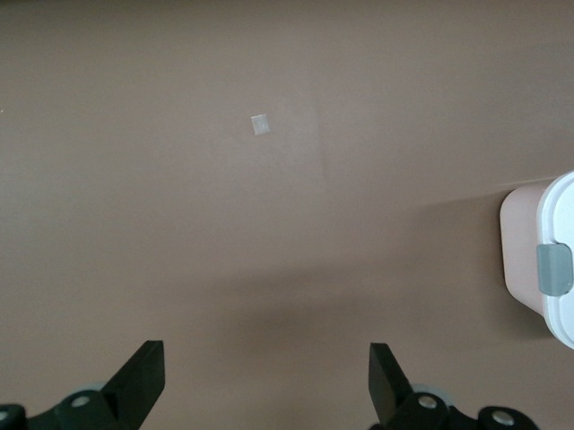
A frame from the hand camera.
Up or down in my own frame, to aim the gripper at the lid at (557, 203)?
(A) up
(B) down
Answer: A
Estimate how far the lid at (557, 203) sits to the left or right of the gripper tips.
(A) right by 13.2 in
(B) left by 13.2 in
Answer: A
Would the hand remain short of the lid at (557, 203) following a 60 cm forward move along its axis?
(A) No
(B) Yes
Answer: A
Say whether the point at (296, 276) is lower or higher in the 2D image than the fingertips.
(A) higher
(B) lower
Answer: A
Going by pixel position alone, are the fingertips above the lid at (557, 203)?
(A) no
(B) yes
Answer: A
